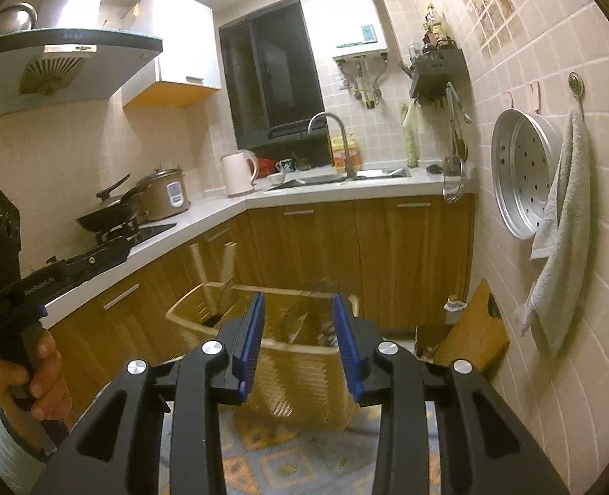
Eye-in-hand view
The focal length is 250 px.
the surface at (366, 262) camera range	112.3 centimeters
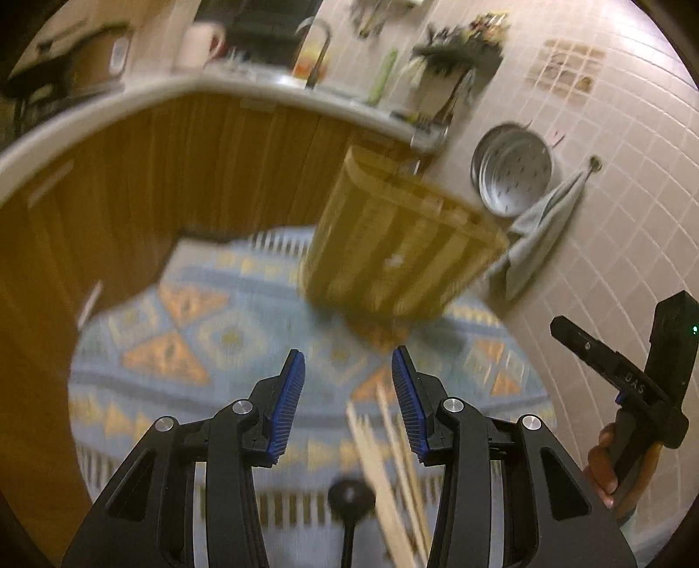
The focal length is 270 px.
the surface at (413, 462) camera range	20.4 centimeters
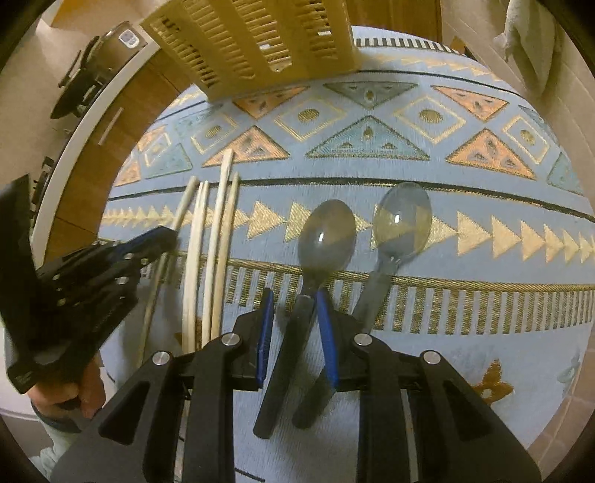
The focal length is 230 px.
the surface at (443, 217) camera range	11.9 centimeters
